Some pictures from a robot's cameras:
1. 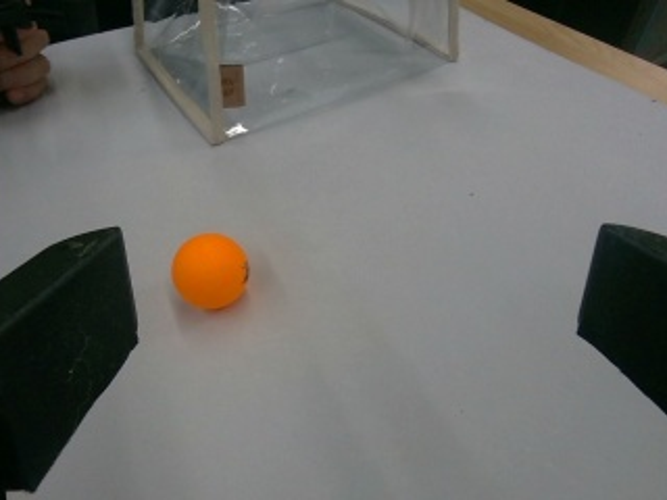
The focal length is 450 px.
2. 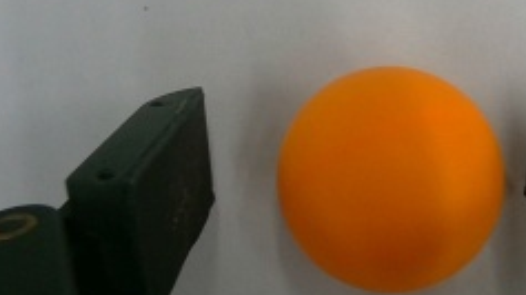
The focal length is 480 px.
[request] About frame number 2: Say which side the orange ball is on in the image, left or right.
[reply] right
